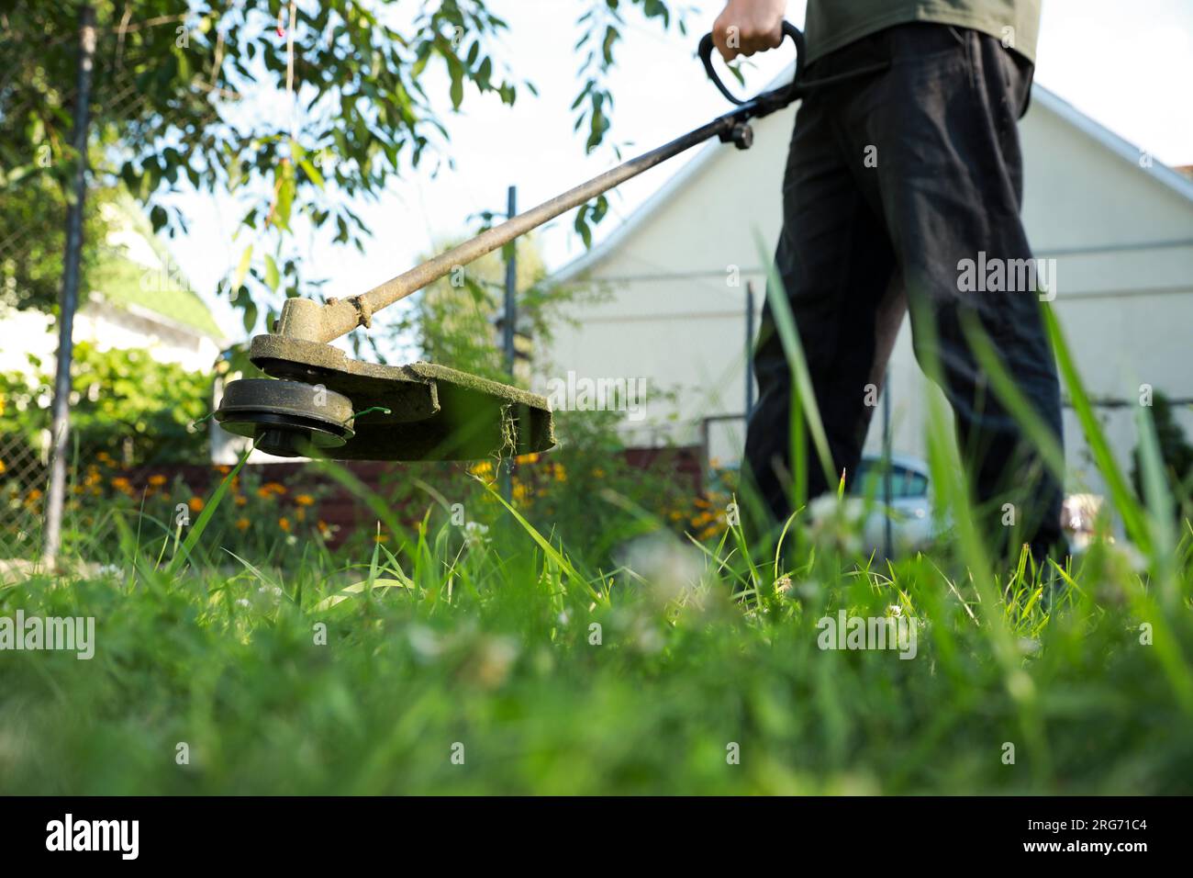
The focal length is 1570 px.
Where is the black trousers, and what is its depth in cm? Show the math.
Location: (910, 253)
Endpoints: (903, 28), (997, 547)
Size in pixels = sqrt((997 - 903)^2 + (547 - 28)^2) = 527 px
Real size: about 92.0 cm
Depth = focal length * real size / size in pixels = 1570 * 92.0 / 527 = 274.1 cm
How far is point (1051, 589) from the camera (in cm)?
221.8
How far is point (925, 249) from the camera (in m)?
2.67
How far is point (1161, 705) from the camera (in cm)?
155.1
